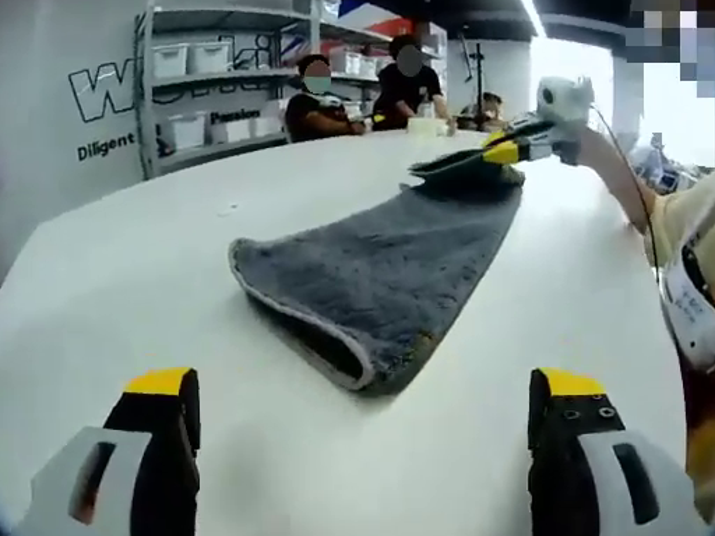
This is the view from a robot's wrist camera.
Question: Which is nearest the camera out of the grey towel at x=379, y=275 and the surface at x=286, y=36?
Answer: The grey towel at x=379, y=275.

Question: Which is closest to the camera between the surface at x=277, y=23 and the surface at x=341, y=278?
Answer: The surface at x=341, y=278.

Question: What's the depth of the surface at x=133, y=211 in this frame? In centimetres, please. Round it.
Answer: Roughly 48 cm.

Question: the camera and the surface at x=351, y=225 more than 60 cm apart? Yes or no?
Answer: No.

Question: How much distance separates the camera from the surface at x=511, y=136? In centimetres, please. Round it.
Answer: Roughly 34 cm.

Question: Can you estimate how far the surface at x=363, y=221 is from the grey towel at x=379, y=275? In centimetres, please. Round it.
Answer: Roughly 12 cm.

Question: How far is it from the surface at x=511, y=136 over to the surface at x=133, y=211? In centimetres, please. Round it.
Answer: Roughly 70 cm.

